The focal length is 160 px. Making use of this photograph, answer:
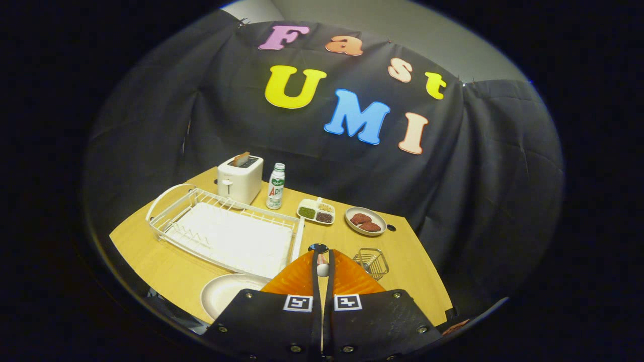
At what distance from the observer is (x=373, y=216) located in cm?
72.6

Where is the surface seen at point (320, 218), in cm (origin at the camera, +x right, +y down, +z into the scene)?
(-2.1, 13.5, 61.2)

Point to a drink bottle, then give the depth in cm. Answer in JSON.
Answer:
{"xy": [274, 186], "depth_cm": 54.8}

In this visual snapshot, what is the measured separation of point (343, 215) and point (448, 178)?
0.80 metres

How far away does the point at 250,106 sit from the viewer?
750 millimetres

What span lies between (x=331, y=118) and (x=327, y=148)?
0.20 meters

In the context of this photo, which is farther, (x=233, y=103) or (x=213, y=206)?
(x=233, y=103)

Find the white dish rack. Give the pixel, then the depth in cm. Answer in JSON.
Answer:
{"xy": [226, 232], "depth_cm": 39.9}

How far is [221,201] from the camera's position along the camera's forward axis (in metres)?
0.49

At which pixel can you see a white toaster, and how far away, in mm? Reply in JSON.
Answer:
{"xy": [240, 178], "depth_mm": 467}

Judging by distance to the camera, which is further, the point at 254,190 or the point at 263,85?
the point at 263,85

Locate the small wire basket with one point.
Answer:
(371, 262)

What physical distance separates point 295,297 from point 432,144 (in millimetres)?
1151

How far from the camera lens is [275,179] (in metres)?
0.54

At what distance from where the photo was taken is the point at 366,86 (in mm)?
768

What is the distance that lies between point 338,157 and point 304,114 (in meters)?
0.33

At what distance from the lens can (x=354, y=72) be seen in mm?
728

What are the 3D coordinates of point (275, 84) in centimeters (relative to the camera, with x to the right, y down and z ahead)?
(-28.5, -67.0, 72.6)

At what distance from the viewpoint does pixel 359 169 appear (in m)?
0.94

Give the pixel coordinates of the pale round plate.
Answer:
[224,298]

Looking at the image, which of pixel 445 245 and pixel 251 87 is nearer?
pixel 251 87

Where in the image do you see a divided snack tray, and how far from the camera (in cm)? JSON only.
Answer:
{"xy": [317, 211], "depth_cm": 65.0}

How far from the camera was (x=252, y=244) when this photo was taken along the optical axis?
15.70 inches
